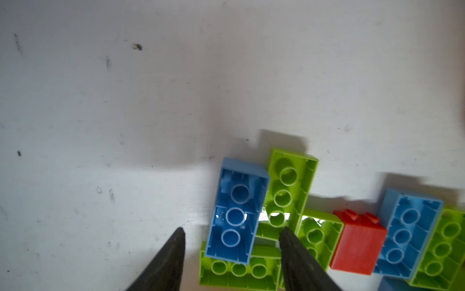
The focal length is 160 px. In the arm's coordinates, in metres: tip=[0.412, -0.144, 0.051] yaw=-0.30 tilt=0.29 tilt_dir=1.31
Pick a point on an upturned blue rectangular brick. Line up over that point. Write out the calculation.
Upturned blue rectangular brick: pixel (237, 209)
Going straight down, the gripper lands at: (230, 217)
Error right in the image ≈ 0.005 m
Error up in the image ≈ 0.004 m
Image right, in the arm's axes = (cos(yaw), sin(yaw)) = (cos(-0.30), sin(-0.30)) = (0.955, -0.296)
Image up, in the arm's axes = (-sin(yaw), cos(yaw)) = (0.296, 0.955)
Move = error right × image right + error up × image up = 0.005 × (0.955, -0.296) + 0.004 × (0.296, 0.955) = (0.006, 0.002) m
New position = tip + move = (0.412, -0.144) + (0.006, 0.002) = (0.418, -0.142) m
Distance to move = √(0.006² + 0.002²) = 0.006 m
Already lined up (within 0.02 m)? 0.006 < 0.02, so yes
